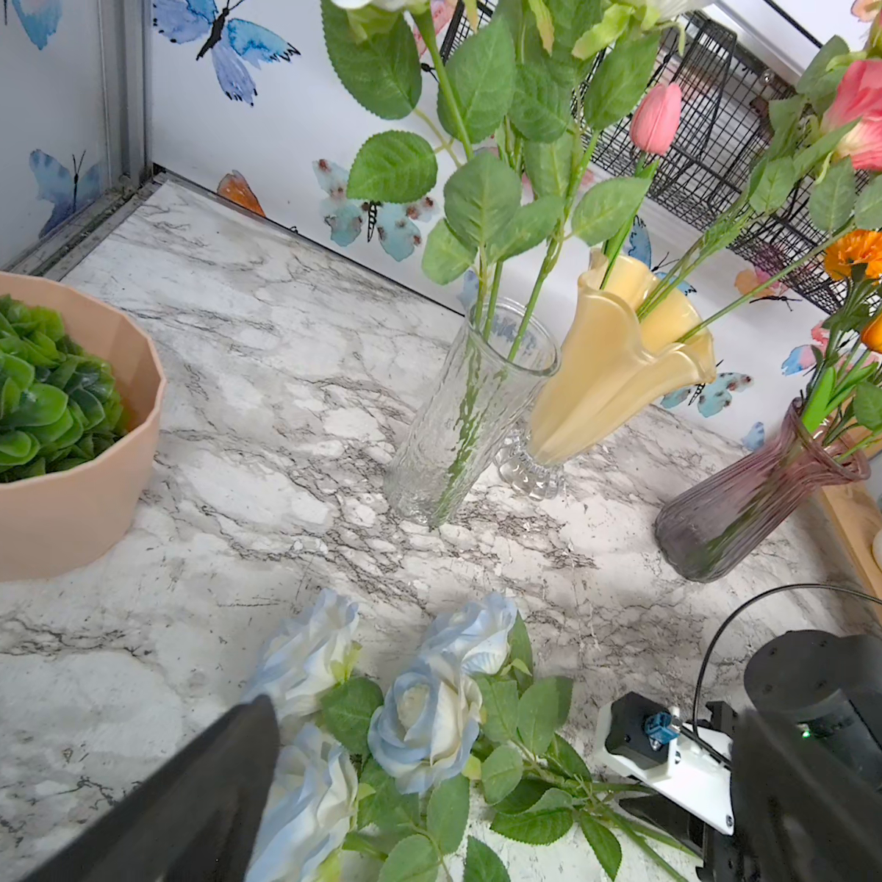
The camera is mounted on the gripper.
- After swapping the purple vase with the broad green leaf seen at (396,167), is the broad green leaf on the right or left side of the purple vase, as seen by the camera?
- right
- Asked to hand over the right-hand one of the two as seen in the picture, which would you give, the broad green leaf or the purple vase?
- the purple vase
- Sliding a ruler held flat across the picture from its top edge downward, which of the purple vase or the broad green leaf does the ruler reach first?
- the broad green leaf
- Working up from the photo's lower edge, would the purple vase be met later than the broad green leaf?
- no
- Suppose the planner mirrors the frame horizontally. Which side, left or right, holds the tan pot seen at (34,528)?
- right
